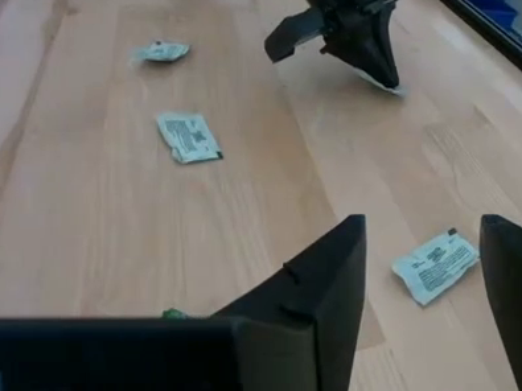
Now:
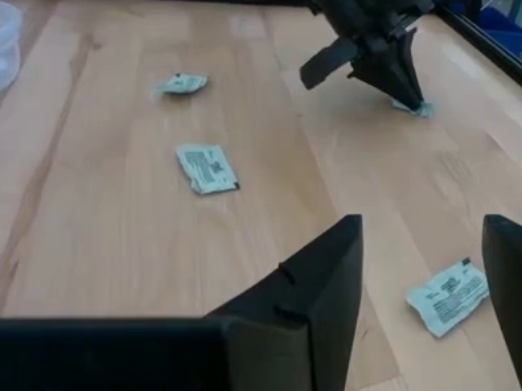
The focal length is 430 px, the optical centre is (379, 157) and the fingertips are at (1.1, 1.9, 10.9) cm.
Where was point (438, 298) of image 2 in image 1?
[423, 267]
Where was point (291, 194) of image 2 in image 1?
[275, 164]
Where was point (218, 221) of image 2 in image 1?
[200, 190]
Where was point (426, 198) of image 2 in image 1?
[413, 170]
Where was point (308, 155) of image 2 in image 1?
[293, 125]
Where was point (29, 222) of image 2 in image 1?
[0, 191]
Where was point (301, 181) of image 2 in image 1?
[286, 151]
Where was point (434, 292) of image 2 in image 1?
[419, 261]
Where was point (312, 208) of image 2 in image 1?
[296, 178]
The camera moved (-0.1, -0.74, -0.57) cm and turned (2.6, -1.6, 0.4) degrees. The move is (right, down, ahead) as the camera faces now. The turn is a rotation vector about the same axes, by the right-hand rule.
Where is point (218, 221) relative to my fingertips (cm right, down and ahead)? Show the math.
Match in image 1: (200, 190)
Lens distortion: small, but the point shifts too little to triangulate reliably
Depth by eye ≈ 28.6 cm
Right of the camera = (x − centre x) × depth / focal length = (218 − 379) × 28.6 / 430 = -10.7 cm
Down from the camera = (y − centre y) × depth / focal length = (221 − 157) × 28.6 / 430 = 4.3 cm
Offset = (right, down, depth) − fingertips = (-10.7, 4.3, 28.6) − (1.1, 1.9, 10.9) = (-11.8, 2.4, 17.7) cm
Is that point where the fingertips would close? no
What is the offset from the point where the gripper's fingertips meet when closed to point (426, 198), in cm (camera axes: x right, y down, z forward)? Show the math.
Match in image 1: (413, 170)
Lens distortion: small
Without the rotation = (413, 170) rotated by (-2.6, 1.6, -0.4) degrees = (425, 189)
Parallax in y = 189 − 198 = -9 px, too small to triangulate
Depth by eye ≈ 34.2 cm
Right of the camera = (x − centre x) × depth / focal length = (426 − 379) × 34.2 / 430 = 3.7 cm
Down from the camera = (y − centre y) × depth / focal length = (198 − 157) × 34.2 / 430 = 3.3 cm
Offset = (right, down, depth) − fingertips = (3.7, 3.3, 34.2) − (1.1, 1.9, 10.9) = (2.6, 1.4, 23.3) cm
Is that point where the fingertips would close? no
